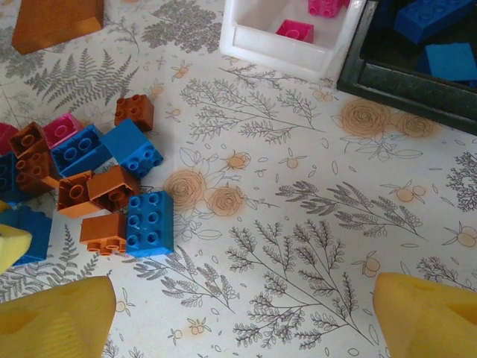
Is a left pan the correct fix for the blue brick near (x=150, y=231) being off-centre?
Yes.
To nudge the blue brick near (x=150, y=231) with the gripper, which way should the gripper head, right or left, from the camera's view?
Left.
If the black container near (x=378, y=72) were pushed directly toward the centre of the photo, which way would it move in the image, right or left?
Left.
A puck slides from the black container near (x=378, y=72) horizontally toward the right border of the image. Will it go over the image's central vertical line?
No.
